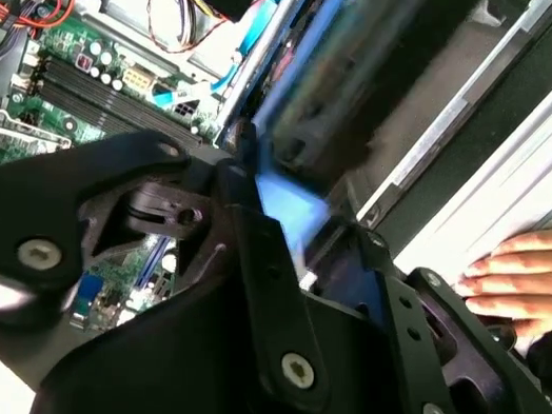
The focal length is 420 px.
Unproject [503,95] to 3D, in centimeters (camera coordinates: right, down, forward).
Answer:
(8.7, -4.3, 16.1)

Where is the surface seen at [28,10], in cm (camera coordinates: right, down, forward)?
(-17.0, -13.6, 27.6)

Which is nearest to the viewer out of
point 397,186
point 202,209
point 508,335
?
point 202,209

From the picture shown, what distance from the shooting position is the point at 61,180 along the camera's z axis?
0.08 metres

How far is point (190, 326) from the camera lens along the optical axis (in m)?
0.07

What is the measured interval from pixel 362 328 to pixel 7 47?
0.33m

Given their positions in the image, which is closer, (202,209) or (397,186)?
(202,209)

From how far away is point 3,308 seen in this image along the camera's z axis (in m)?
0.06

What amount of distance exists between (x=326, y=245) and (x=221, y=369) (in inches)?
2.87

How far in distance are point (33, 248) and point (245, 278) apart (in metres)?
0.04

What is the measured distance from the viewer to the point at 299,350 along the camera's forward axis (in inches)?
2.72

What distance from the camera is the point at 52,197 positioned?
0.07 metres

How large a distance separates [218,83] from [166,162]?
0.591 feet

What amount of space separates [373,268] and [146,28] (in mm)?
273

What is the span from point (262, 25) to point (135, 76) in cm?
11.9

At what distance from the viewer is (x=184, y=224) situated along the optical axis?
108 mm

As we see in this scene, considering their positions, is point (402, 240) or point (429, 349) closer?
point (429, 349)

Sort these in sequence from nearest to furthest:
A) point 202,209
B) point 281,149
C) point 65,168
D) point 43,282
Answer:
1. point 43,282
2. point 65,168
3. point 202,209
4. point 281,149

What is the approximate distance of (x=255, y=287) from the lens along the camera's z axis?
77 mm

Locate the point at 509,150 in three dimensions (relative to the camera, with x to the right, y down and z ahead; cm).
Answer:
(19.9, -4.9, 35.9)

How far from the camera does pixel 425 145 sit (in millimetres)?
178

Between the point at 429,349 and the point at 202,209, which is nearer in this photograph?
the point at 429,349

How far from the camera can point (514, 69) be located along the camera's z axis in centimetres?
15.7
